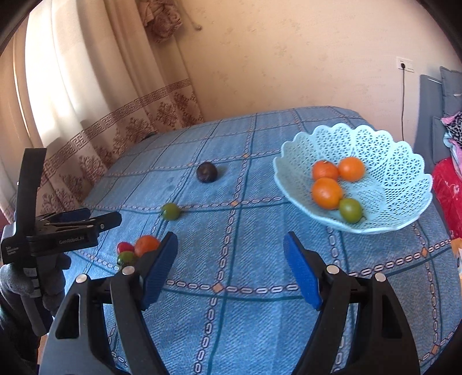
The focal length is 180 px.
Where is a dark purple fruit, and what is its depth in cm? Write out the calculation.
Position in the image: (207, 173)
Edges: (196, 172), (217, 172)
Size in the image = 217 - 196 = 21 px
Actual size ≈ 3.9 cm
Distance from the camera = focal length × actual size / size in the image = 180 × 3.9 / 21 = 33.4 cm
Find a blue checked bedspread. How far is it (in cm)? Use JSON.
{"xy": [230, 311], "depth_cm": 14.7}
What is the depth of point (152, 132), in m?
0.71
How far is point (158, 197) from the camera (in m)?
0.33
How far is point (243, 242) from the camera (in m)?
0.21
